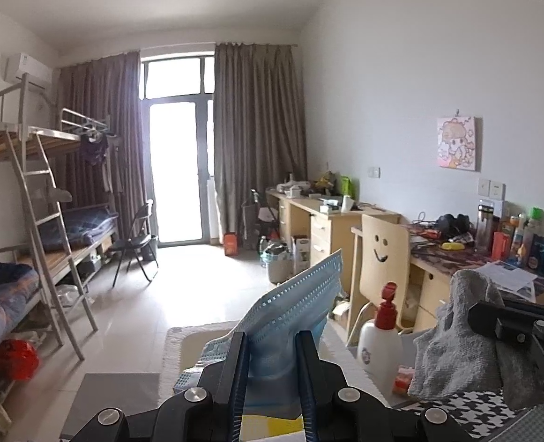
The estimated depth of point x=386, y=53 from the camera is 183.2cm.
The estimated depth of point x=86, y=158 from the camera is 232.0cm.
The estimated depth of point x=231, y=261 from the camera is 316.8cm.
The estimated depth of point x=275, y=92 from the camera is 358.3cm.
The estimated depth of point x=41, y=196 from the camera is 146.3cm.
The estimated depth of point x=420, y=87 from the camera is 157.8cm.
